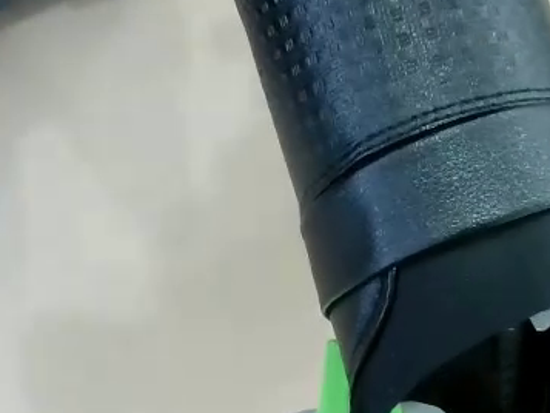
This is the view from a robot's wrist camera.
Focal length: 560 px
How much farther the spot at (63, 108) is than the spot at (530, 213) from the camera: 10 inches.
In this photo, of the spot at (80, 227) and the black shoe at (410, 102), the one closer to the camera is the black shoe at (410, 102).
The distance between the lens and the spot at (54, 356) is 15 inches.
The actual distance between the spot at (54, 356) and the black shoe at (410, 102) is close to 14 inches.
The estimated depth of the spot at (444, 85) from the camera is 4 inches.
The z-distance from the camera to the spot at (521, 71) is 4 inches.
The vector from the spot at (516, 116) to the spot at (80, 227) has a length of 12 inches.
